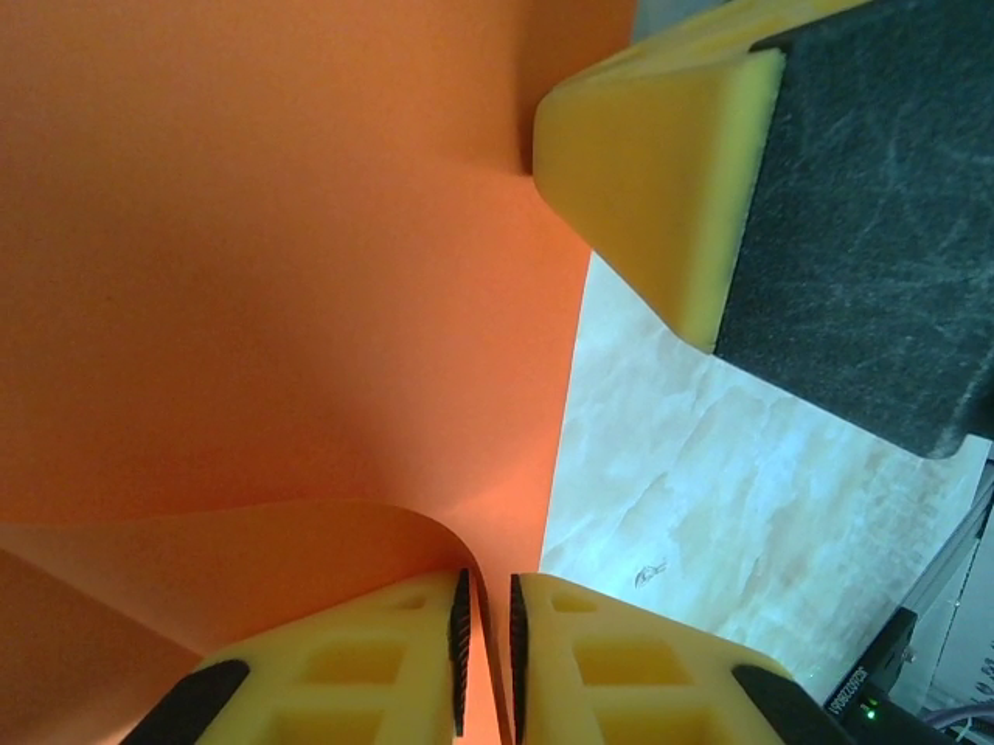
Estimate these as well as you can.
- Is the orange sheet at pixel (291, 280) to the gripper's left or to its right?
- Left, as far as I can tell.
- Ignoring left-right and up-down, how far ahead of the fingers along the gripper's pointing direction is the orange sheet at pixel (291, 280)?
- Roughly 0.6 centimeters ahead of the tips.
